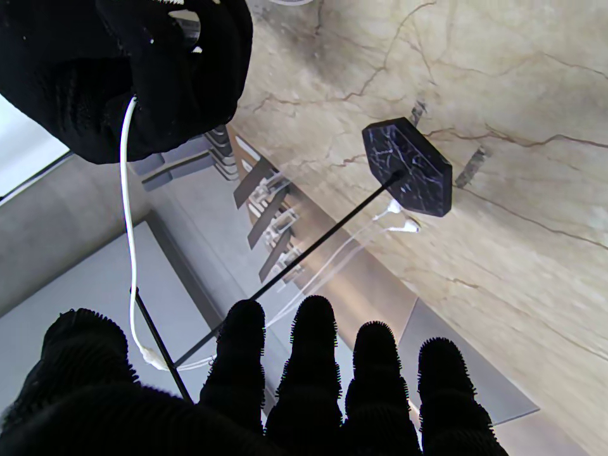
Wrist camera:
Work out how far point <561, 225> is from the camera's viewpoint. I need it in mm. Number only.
204
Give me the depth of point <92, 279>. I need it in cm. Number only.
77.0
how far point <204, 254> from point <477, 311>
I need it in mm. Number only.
534
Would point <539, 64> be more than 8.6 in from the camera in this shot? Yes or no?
No.
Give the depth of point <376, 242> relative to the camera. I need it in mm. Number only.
513
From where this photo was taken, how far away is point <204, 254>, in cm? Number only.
73.1
